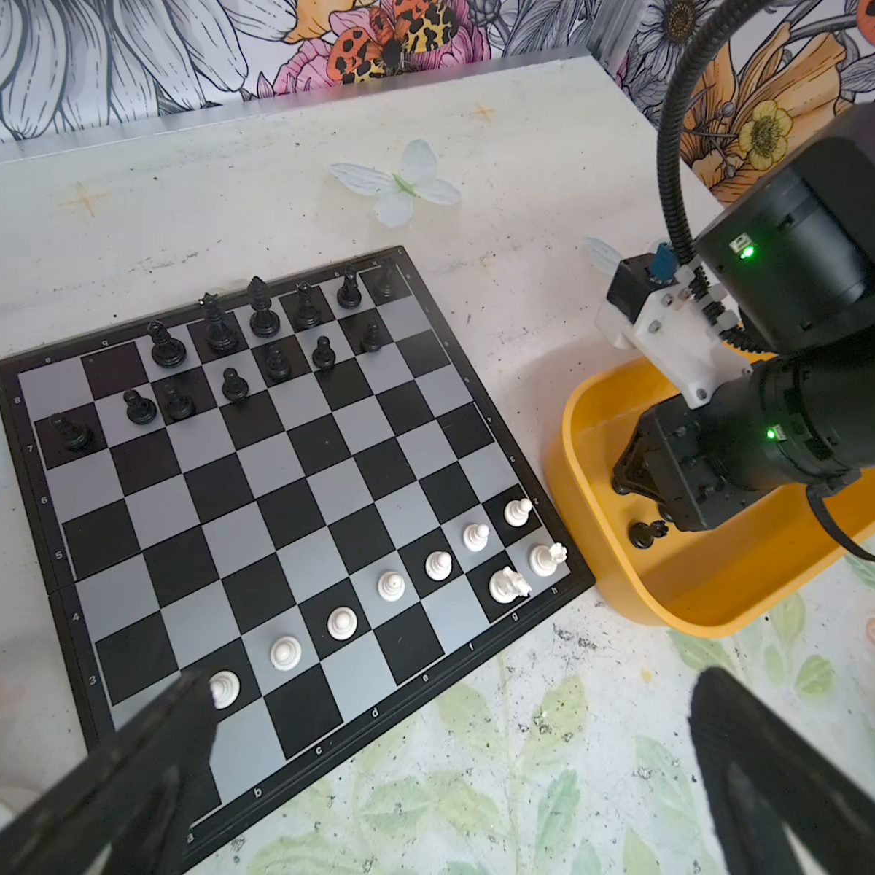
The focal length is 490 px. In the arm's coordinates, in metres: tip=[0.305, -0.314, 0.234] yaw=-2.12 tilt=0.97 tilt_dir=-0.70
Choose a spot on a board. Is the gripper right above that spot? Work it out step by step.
Board: at (259, 469)
Spot straight below the gripper: (374, 703)
Offset right in the picture ≈ -0.080 m
Offset up in the picture ≈ 0.122 m
Picture right, in the arm's axes = (cos(yaw), sin(yaw)) = (cos(-2.12), sin(-2.12)) = (-0.522, -0.853)
Picture up, in the arm's axes = (-sin(yaw), cos(yaw)) = (0.853, -0.522)
Move = offset right * picture right + offset up * picture up = -0.080 * (-0.522, -0.853) + 0.122 * (0.853, -0.522) = (0.146, 0.005) m
Target = tip + move = (0.305, -0.314) + (0.146, 0.005) = (0.451, -0.309) m
Length of the move = sqrt(0.146^2 + 0.005^2) = 0.146 m
Lined up (within 0.02 m)? 0.146 >= 0.02, so no
